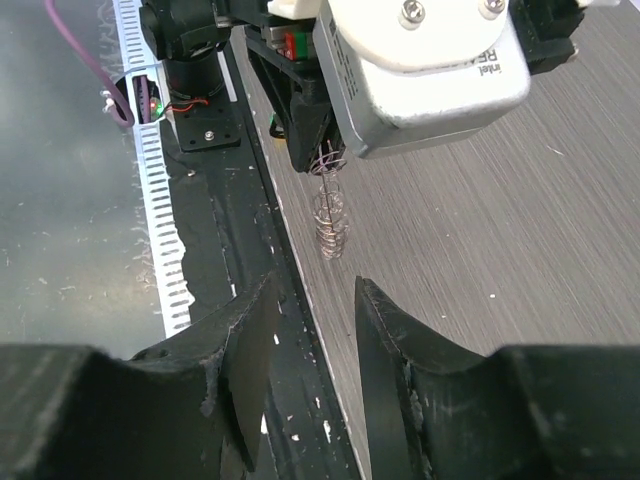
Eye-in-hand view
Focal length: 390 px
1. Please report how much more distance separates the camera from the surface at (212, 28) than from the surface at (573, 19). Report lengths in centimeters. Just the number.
29.4
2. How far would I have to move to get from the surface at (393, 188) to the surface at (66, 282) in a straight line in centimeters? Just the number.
35.4
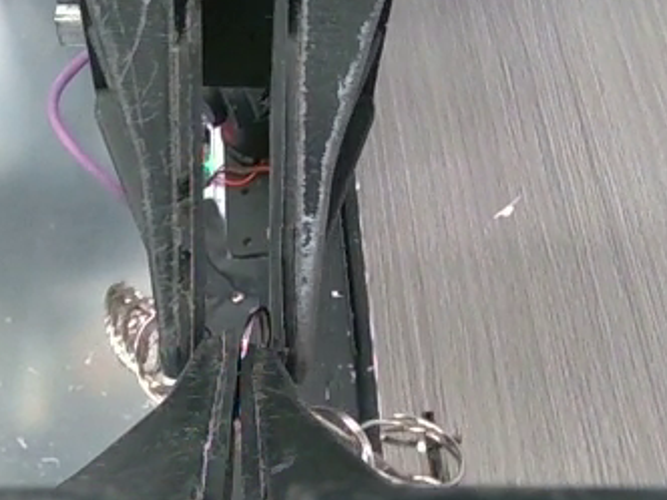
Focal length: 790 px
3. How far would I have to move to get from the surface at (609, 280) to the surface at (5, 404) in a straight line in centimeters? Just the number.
41.2
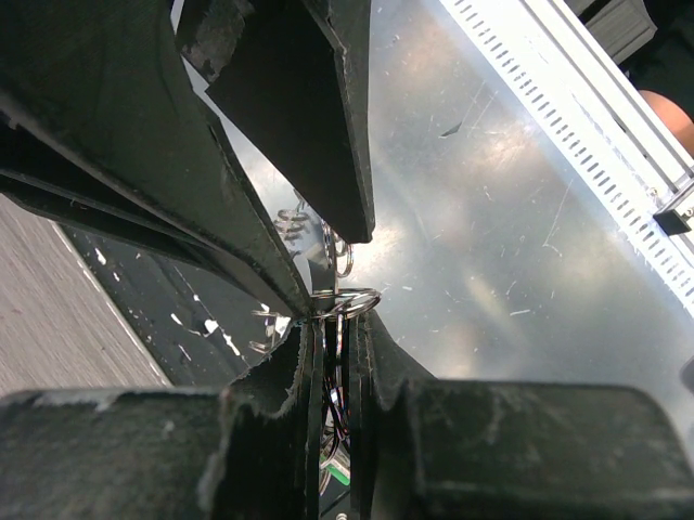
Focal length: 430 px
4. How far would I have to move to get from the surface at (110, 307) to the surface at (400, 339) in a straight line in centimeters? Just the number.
28.0
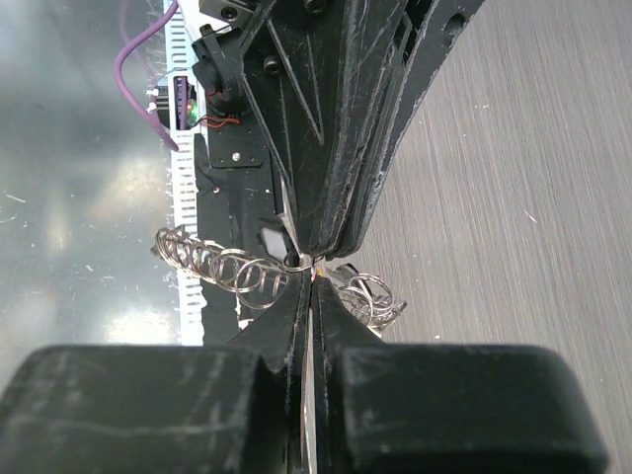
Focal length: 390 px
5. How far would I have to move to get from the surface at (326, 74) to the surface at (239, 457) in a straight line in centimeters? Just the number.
11.3
